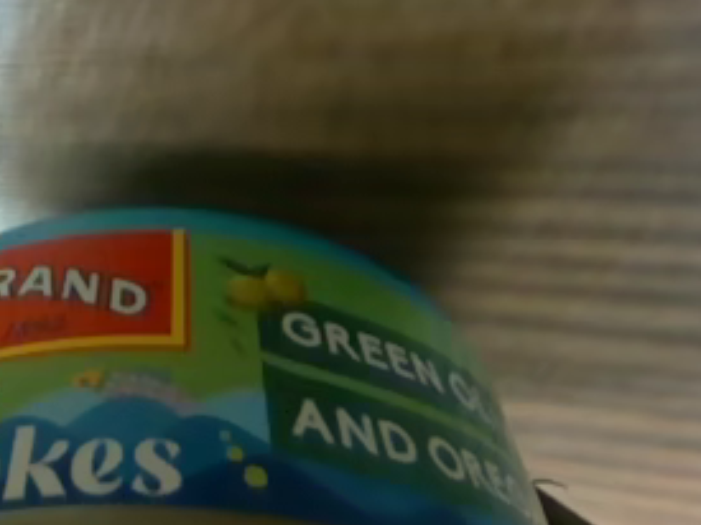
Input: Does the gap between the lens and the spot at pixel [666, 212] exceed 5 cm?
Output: yes
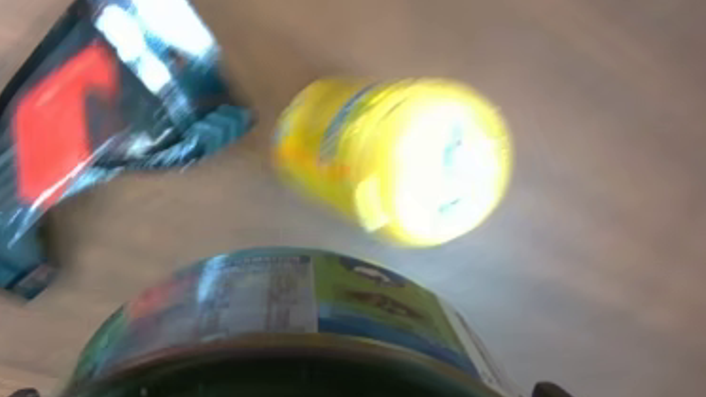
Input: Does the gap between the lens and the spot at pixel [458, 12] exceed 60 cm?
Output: no
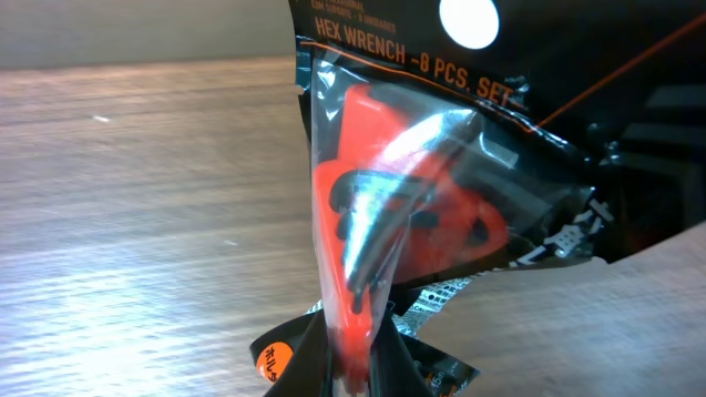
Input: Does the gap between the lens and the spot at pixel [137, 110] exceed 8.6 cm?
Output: yes
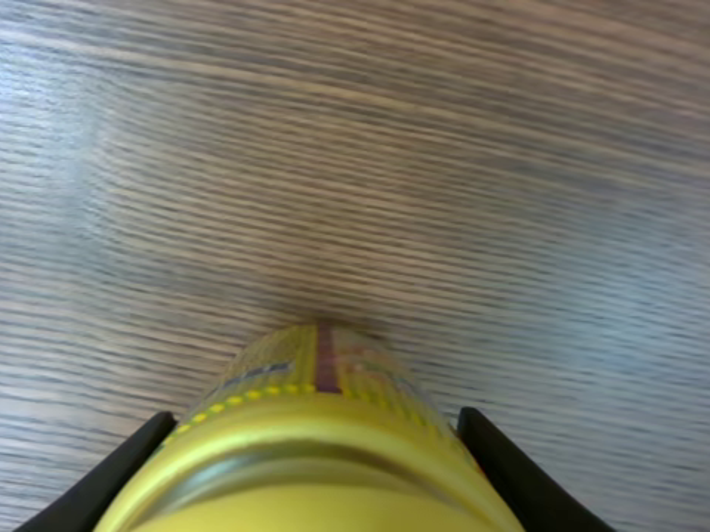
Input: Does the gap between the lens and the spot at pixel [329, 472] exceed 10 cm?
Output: no
